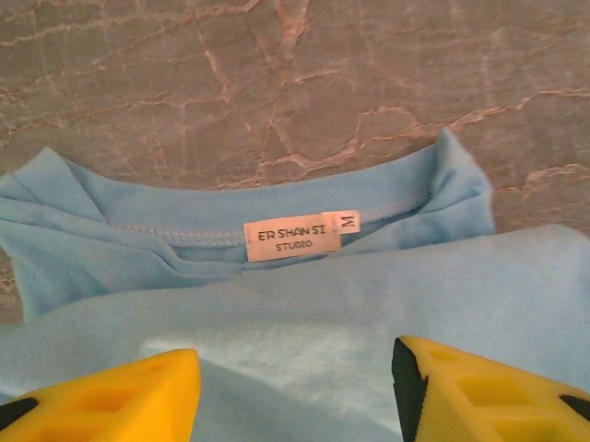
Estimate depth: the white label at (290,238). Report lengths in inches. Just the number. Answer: 6.0
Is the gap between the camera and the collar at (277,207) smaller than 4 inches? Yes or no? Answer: No
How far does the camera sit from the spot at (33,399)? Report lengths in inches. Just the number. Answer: 2.6
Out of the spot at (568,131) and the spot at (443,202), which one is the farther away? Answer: spot at (568,131)
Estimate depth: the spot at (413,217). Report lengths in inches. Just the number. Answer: 5.9
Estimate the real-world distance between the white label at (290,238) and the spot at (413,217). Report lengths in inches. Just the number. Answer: 2.0
